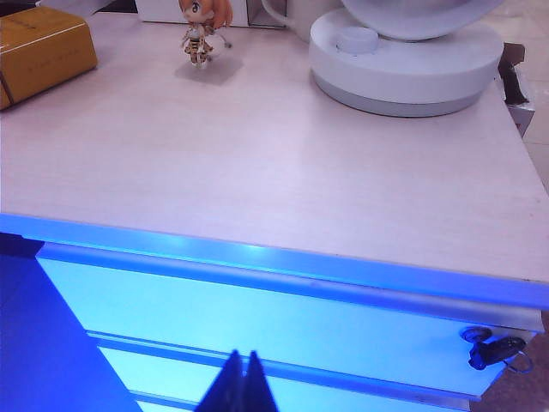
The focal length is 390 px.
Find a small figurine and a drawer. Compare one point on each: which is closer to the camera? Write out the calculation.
Small figurine: at (207, 16), depth ≈ 42.8 cm
Drawer: at (355, 339), depth ≈ 35.2 cm
Comparison: 35.2 < 42.8
Closer to the camera: drawer
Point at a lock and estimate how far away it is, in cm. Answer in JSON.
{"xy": [485, 354], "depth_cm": 29.5}
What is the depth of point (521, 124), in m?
1.147
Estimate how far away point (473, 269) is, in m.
0.262
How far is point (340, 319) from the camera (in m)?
0.334
